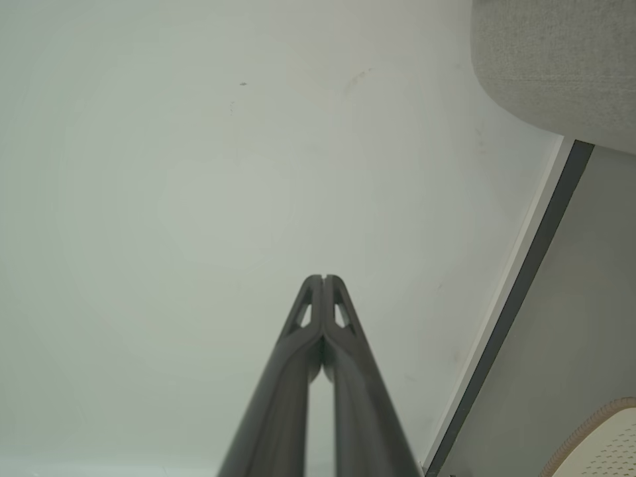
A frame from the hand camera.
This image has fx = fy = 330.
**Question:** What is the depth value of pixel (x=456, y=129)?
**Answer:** 523 millimeters.

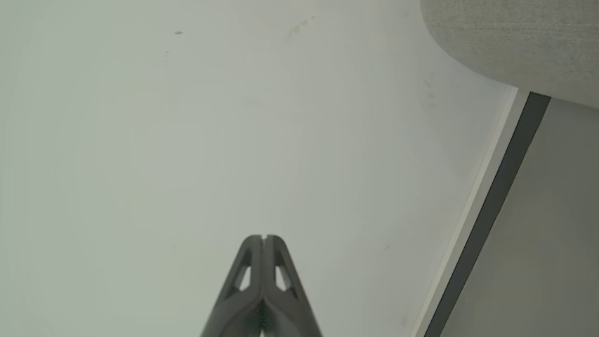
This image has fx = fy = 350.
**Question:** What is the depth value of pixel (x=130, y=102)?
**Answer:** 514 millimeters.

